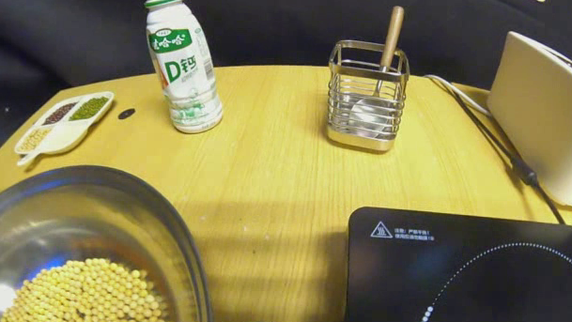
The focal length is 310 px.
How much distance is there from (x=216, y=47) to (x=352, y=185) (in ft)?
1.579

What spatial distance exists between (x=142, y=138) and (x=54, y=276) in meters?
0.240

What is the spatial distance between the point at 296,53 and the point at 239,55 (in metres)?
0.120

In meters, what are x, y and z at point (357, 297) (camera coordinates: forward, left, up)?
(0.155, -0.044, -0.087)

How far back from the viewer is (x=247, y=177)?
299mm

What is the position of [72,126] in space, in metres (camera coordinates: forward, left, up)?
(0.385, 0.326, 0.079)

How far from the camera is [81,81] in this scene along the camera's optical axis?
0.570 m

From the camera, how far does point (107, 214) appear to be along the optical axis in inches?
7.43

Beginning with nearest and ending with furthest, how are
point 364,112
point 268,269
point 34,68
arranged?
point 268,269 < point 364,112 < point 34,68

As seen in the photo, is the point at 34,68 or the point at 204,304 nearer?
the point at 204,304

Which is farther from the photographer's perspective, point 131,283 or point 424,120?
point 424,120

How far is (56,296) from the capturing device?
16.6 centimetres

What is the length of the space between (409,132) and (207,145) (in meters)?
0.248

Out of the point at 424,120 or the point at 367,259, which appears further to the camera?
the point at 424,120

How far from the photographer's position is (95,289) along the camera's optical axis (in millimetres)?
177

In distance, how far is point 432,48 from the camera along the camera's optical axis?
55.5 centimetres

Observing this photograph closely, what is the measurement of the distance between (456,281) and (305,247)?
0.397 feet

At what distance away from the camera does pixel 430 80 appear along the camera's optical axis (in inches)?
19.19

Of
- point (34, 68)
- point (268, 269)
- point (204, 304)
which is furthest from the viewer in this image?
point (34, 68)

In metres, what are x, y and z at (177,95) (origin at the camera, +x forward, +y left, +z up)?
(0.324, 0.120, 0.090)

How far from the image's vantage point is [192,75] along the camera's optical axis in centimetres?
31.1

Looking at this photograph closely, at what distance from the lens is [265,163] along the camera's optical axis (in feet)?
1.035

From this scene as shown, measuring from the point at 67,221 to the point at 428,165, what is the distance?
0.357 m
